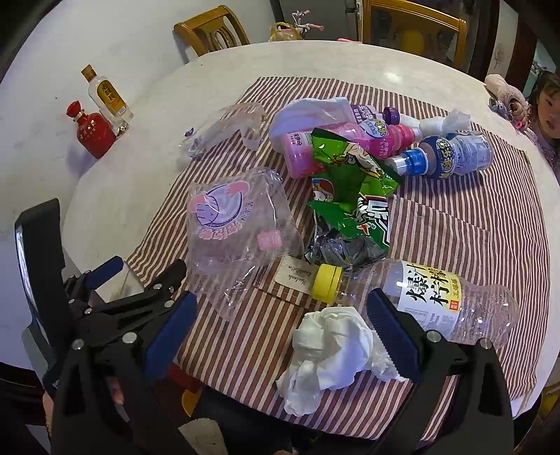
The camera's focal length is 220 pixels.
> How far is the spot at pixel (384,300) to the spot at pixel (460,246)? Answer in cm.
16.8
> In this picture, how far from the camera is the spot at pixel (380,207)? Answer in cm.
16.2
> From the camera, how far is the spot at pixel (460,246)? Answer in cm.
17.7
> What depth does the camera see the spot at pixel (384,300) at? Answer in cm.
9.4
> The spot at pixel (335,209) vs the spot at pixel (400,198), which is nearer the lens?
spot at pixel (335,209)
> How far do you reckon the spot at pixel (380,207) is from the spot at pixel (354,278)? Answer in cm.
6.1
